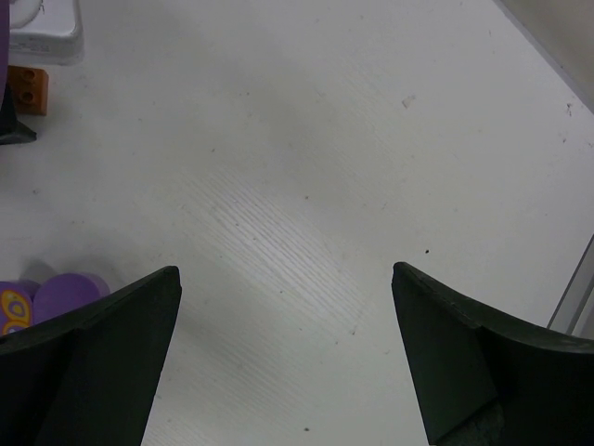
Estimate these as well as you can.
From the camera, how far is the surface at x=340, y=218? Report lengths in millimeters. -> ~326 millimeters.
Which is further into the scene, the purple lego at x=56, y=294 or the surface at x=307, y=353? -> The surface at x=307, y=353.
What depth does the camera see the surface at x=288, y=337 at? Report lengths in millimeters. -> ~301 millimeters.
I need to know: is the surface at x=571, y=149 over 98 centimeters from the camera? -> No.
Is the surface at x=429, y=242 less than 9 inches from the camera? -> No.
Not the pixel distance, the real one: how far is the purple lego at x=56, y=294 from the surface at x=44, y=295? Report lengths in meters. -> ~0.007 meters.
